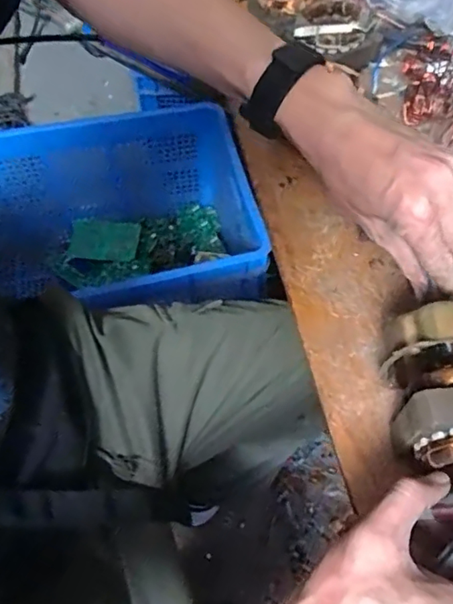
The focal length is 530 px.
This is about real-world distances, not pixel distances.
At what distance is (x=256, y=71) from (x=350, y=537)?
293 millimetres

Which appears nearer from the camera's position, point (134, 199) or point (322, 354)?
point (322, 354)

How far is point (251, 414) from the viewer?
59.8 centimetres

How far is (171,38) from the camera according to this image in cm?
37.1

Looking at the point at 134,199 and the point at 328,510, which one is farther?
the point at 134,199

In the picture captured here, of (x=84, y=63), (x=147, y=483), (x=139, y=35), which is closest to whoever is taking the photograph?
(x=139, y=35)

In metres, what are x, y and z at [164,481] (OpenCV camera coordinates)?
(-0.061, 0.180, 0.527)

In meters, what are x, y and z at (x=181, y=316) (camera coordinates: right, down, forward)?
(-0.050, 0.017, 0.599)

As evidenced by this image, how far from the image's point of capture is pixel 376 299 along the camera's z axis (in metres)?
0.428

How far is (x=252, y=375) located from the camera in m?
0.584

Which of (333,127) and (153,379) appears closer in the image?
(333,127)

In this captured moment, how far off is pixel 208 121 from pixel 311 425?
28.35 inches

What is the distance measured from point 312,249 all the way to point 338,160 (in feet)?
0.395

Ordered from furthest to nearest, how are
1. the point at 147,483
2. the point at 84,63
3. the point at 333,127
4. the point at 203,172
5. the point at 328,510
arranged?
the point at 84,63 → the point at 203,172 → the point at 328,510 → the point at 147,483 → the point at 333,127

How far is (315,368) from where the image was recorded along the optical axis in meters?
0.400

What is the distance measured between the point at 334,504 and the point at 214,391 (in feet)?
1.979

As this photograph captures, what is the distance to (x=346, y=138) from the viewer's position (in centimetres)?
34.3

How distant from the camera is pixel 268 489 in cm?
103.9

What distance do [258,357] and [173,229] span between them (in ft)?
2.420

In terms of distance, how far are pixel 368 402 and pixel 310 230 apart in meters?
0.167

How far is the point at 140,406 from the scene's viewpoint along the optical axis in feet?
1.763

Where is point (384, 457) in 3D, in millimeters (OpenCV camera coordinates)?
(111, 108, 360)

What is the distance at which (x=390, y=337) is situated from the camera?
338mm
